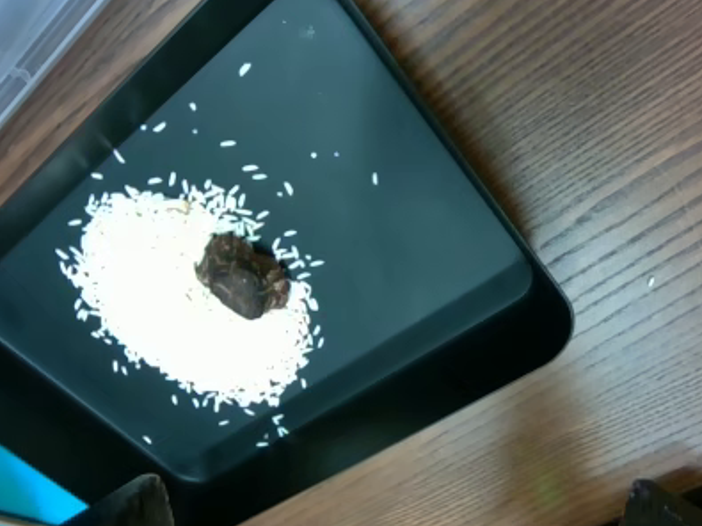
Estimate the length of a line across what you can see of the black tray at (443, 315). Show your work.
Physical size ≈ 20.2 cm
Edge pixels: (80, 126), (330, 474)
Apparent size = √((330 − 80)² + (474 − 126)²) = 428 px
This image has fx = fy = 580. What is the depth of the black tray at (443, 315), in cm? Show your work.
Distance = focal length × physical size / apparent size = 580 × 20.2 / 428 = 27.4 cm
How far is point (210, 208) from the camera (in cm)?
25.9
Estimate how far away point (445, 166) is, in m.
0.245
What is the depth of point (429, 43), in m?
0.222
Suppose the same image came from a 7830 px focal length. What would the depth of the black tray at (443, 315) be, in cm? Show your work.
Distance = focal length × physical size / apparent size = 7830 × 20.2 / 428 = 369.5 cm
